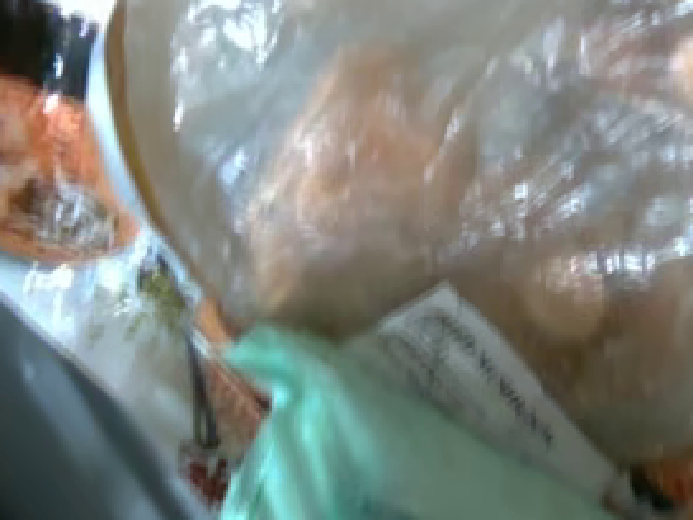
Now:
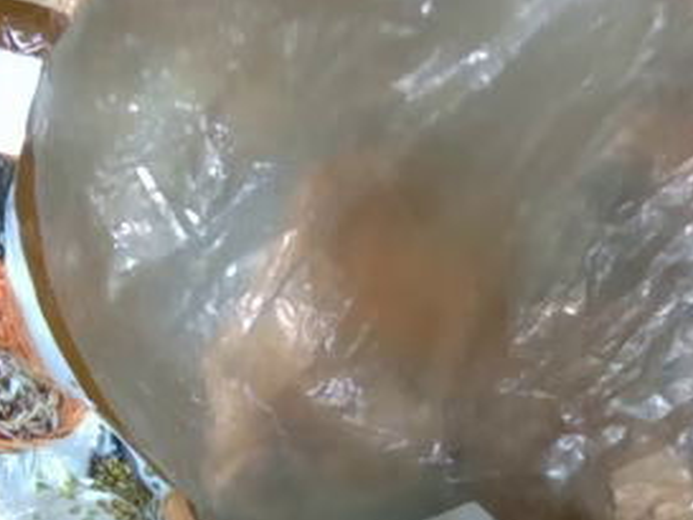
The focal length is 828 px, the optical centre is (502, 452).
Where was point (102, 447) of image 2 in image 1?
[148, 265]
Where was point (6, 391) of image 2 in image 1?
[68, 219]
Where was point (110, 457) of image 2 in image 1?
[154, 273]
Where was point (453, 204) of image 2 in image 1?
[431, 73]
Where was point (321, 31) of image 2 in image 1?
out of view
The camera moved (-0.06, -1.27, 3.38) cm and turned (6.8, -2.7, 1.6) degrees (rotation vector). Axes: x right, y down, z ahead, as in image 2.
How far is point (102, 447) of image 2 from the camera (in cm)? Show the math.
Match in image 1: (148, 265)
Lens distortion: small
Without the rotation = (148, 265) rotated by (-6.8, 2.7, -1.6) degrees = (196, 378)
Disparity in x = 196 - 102 = 94 px
Pixels from centre = 196 - 502 = -306 px
Depth = (focal length * move right - pixels from centre * move ahead) / disparity = (828 * (-0.06) - (-306) * 3.38) / 94 = (-49.68 - (-1034.28)) / 94 = 984.6 / 94 = 10.5 cm
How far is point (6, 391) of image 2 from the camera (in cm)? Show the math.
Match in image 1: (68, 219)
Lens distortion: small
Without the rotation = (68, 219) rotated by (-6.8, 2.7, -1.6) degrees = (122, 337)
Disparity in x = 122 - 6 = 116 px
Pixels from centre = 122 - 502 = -380 px
Depth = (focal length * move right - pixels from centre * move ahead) / disparity = (828 * (-0.06) - (-380) * 3.38) / 116 = (-49.68 - (-1284.4)) / 116 = 1234.72 / 116 = 10.6 cm
